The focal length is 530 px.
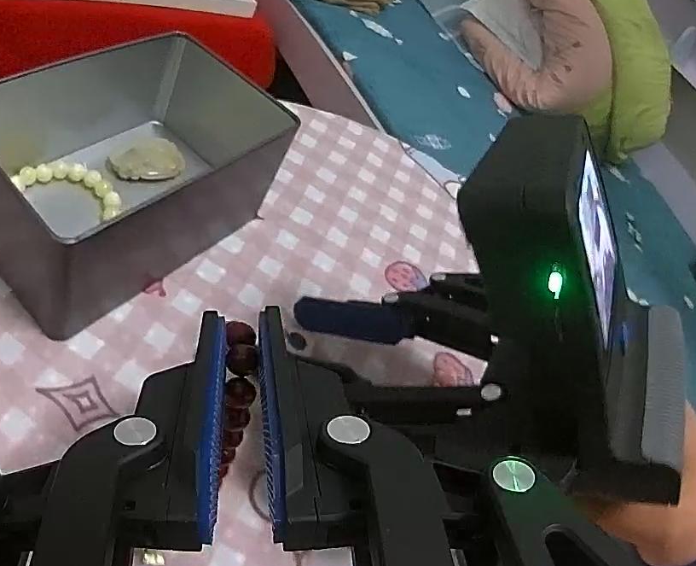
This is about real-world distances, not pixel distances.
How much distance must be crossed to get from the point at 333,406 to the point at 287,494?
0.022 metres

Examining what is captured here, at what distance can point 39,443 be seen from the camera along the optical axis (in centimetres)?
17.2

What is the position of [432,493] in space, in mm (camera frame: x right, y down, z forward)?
(13, 29, 69)

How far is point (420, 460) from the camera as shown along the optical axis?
0.076 m

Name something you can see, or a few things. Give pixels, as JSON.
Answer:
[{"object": "pale bead bracelet", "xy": [78, 177]}]

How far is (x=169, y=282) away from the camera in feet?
0.805

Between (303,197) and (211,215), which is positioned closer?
(211,215)

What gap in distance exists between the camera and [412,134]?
3.418ft

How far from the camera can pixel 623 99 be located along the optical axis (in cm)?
133.2

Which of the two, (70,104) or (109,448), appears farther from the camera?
(70,104)

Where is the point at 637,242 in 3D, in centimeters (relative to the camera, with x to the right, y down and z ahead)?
(80.2, -7.7, 129.0)

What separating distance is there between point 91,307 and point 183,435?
144 millimetres

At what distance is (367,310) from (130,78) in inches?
6.87

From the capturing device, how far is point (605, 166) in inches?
59.80

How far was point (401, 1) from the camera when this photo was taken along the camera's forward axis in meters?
1.575

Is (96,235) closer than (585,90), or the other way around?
(96,235)

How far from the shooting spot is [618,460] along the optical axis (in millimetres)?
130

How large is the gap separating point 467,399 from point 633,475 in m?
0.063
